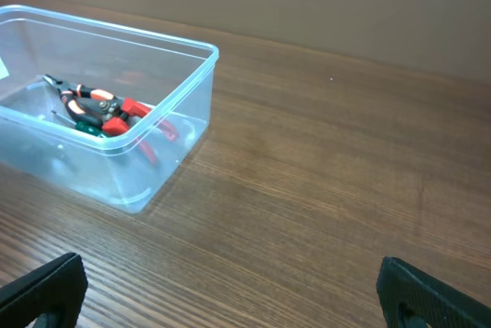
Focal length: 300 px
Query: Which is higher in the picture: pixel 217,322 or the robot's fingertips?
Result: The robot's fingertips
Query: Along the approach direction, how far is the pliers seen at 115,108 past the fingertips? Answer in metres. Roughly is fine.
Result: About 0.29 m
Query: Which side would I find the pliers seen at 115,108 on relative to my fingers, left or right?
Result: Left
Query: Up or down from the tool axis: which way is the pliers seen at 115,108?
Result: Down
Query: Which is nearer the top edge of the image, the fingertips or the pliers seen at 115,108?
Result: The pliers seen at 115,108
